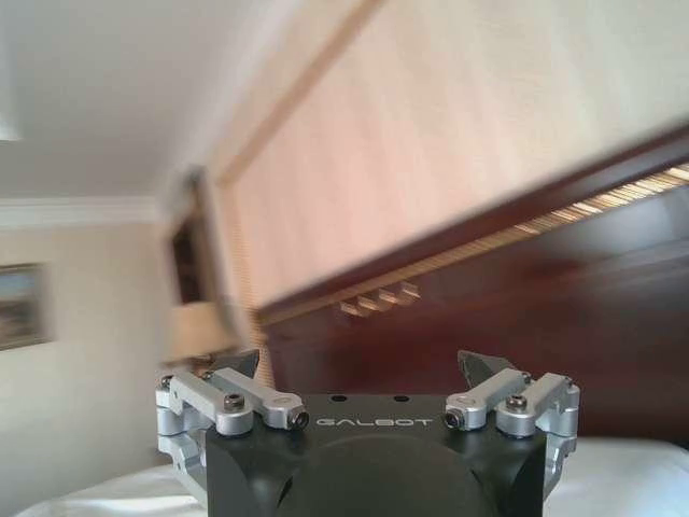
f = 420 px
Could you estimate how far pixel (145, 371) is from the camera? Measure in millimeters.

~3361 millimeters.

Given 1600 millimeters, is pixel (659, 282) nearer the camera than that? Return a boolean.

True

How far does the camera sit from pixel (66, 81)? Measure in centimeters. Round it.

~207 centimeters.

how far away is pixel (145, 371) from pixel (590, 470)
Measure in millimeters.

~3356 millimeters.

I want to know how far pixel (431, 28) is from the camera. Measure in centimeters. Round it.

~112 centimeters.

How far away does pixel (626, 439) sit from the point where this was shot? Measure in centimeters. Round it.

~81 centimeters.

